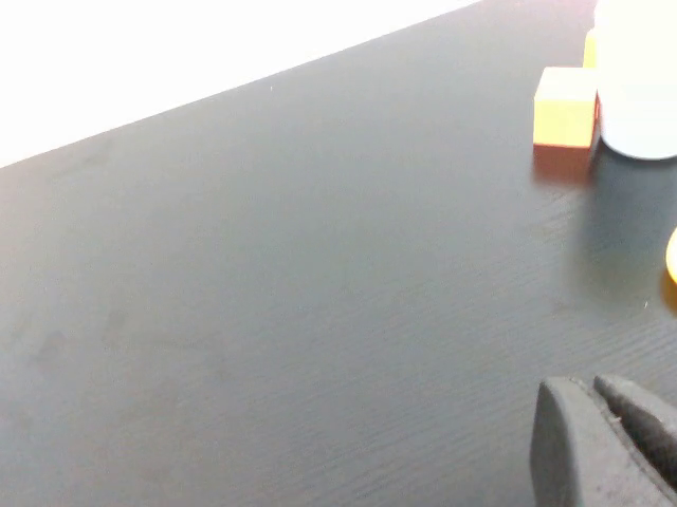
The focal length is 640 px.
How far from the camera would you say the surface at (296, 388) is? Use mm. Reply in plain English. From the lens, the surface at (296, 388) is about 325 mm away.
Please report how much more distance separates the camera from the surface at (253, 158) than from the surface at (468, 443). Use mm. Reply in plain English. From the viewpoint, the surface at (253, 158) is farther than the surface at (468, 443) by approximately 212 mm.
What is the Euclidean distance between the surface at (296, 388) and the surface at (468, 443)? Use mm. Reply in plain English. Between the surface at (296, 388) and the surface at (468, 443), the distance is 89 mm.
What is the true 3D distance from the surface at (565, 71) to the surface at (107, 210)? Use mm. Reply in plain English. Going straight from the surface at (565, 71) to the surface at (107, 210) covers 337 mm.
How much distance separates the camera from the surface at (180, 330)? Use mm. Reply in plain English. From the viewpoint of this photo, the surface at (180, 330) is 372 mm away.
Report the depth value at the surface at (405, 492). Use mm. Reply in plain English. From the lens, the surface at (405, 492) is about 273 mm away.
